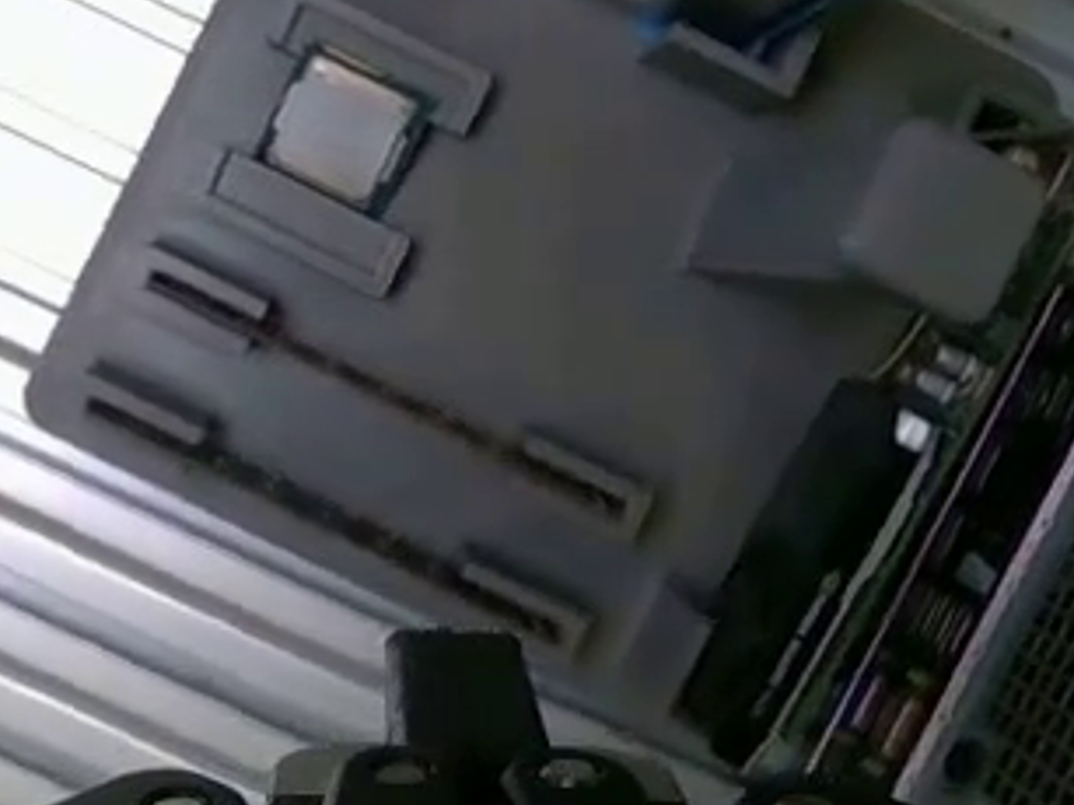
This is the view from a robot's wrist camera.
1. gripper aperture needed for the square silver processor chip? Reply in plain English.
Approximately 3.6 cm.
